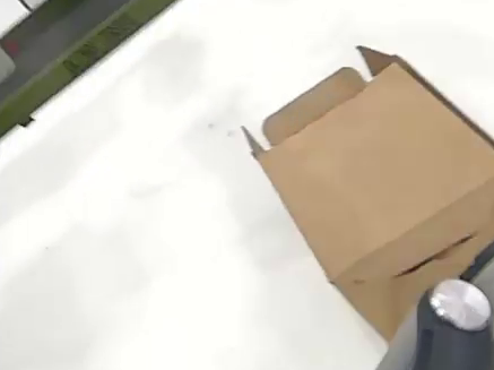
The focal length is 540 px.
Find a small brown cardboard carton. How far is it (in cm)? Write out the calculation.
Location: (392, 185)
Edges: (308, 243), (457, 108)
Span in pixels = √((457 − 308)² + (243 − 108)²) = 201 px
True span ≈ 8.7 cm
Depth = focal length × true span ÷ span in pixels = 540 × 8.7 ÷ 201 = 23.4 cm
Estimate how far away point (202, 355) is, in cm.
31.9
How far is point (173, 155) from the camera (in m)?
0.446
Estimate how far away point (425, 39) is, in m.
0.359
